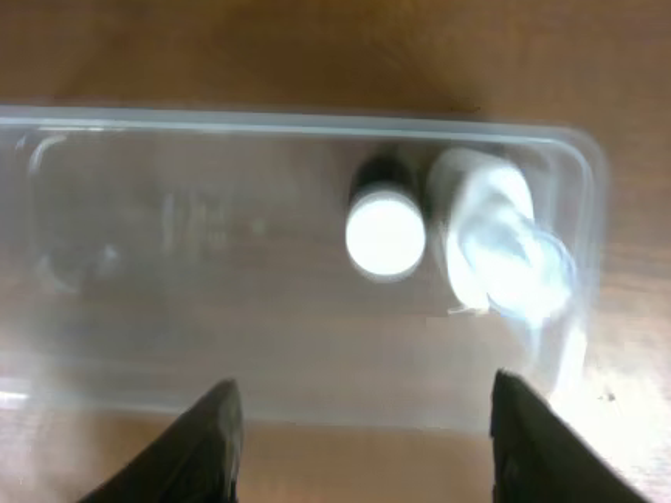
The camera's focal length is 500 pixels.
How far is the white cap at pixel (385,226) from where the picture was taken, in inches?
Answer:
7 in from the camera.
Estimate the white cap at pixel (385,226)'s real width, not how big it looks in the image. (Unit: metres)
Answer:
Something like 0.03 m.
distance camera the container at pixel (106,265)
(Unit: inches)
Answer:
It's roughly 13 in from the lens.
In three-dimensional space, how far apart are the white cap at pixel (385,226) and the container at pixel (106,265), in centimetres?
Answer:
I get 22 cm.
